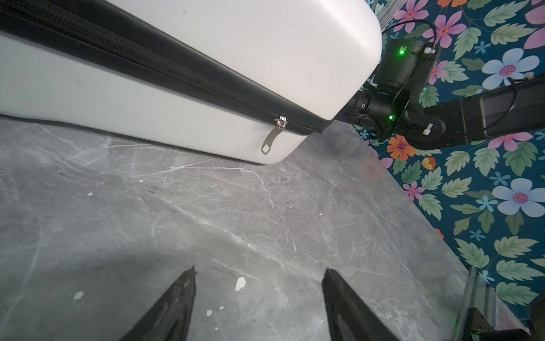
Q: With the camera turning rightward, would whatever is at the centre of the current view leave the shot earlier or later than the zipper at 44,13?
A: Later
Q: With the camera looking straight north, which compass direction, east or west, leads from the zipper at 44,13 toward the luggage at 220,77?
A: East
